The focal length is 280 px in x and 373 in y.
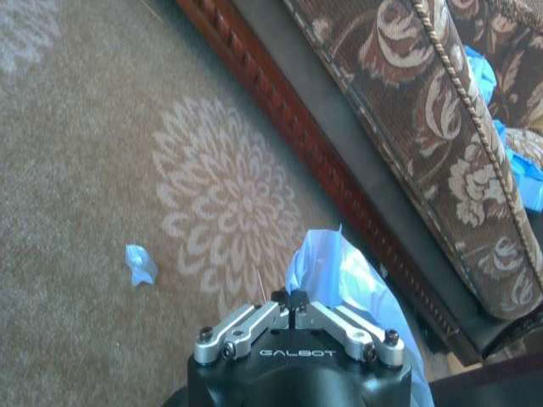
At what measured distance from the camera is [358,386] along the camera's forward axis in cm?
11.2

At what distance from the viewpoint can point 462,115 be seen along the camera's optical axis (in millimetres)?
585

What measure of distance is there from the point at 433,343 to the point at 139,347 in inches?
48.52

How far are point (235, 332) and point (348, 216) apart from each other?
2.354ft

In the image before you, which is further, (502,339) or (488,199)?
(502,339)

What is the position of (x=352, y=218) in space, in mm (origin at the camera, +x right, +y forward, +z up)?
(228, 818, -27)

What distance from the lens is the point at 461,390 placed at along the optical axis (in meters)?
0.578

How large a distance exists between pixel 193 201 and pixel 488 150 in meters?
0.656

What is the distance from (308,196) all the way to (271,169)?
0.164 m

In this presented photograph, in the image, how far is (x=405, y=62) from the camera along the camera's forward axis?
0.528m

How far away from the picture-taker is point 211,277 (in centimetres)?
47.4

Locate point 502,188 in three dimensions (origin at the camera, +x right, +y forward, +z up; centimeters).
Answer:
(56.2, 67.9, 3.2)

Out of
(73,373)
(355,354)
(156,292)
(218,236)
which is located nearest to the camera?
(355,354)

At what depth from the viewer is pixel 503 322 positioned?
1.025m

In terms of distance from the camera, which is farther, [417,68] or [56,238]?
[417,68]

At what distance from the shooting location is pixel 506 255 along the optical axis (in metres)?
0.777

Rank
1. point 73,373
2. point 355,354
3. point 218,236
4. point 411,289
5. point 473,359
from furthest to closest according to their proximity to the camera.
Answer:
point 473,359 → point 411,289 → point 218,236 → point 73,373 → point 355,354

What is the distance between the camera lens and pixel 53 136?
1.199 feet

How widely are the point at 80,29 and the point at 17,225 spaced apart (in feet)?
0.938

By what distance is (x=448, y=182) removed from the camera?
65.0 centimetres

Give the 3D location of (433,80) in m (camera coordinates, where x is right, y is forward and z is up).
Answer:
(0.315, 0.546, 0.188)

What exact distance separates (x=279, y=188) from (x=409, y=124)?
333mm

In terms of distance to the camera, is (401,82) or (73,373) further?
(401,82)
